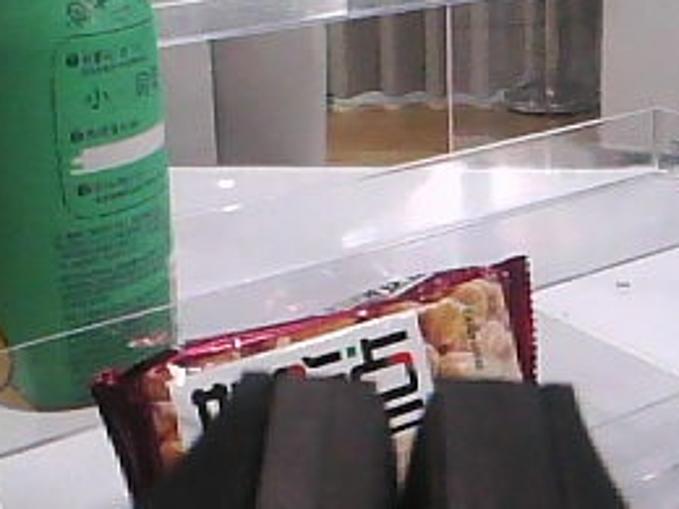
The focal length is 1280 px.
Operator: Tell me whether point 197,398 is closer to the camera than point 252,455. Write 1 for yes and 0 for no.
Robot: 0
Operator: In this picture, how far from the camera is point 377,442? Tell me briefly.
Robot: Maybe 10 centimetres.
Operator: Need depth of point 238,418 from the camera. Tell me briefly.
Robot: It's 11 centimetres away.
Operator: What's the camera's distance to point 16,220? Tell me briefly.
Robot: 36 centimetres.
